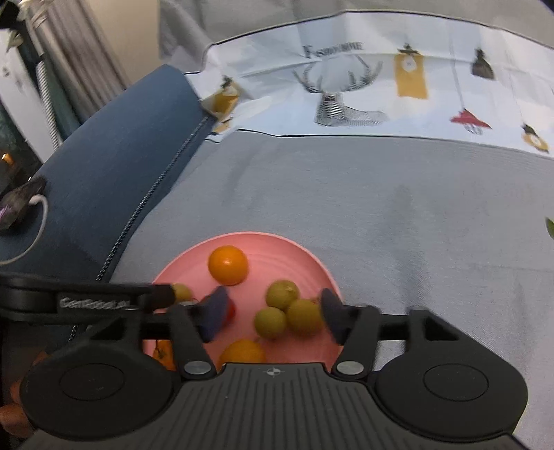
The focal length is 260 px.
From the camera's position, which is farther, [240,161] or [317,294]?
[240,161]

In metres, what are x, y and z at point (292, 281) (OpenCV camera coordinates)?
(0.015, 0.044, 0.228)

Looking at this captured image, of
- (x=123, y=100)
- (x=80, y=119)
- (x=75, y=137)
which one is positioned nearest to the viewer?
(x=75, y=137)

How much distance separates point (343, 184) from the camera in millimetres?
310

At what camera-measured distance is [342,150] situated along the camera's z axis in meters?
0.351

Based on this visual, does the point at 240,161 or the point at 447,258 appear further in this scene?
the point at 240,161

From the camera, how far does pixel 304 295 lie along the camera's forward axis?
220mm

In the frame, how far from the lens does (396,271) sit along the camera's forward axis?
0.221 meters

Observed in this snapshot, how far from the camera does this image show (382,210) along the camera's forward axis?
27.0 centimetres

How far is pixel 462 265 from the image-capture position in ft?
0.658

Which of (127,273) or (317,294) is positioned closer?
(317,294)

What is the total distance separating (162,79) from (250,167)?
11.05 inches

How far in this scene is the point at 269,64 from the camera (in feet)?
1.514

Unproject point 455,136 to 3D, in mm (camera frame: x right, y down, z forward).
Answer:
(277, -148, 309)

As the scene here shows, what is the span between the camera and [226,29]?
0.409 m

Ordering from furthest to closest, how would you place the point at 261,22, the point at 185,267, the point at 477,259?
the point at 261,22, the point at 185,267, the point at 477,259

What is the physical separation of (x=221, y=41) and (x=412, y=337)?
22.85 inches

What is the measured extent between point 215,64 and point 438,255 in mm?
496

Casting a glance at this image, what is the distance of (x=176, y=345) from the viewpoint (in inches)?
2.60

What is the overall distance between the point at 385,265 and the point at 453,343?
178 mm

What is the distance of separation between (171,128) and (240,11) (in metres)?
0.291

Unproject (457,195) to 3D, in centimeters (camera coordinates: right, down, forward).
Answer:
(21.6, -4.3, 25.0)

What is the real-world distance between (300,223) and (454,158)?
0.238 m
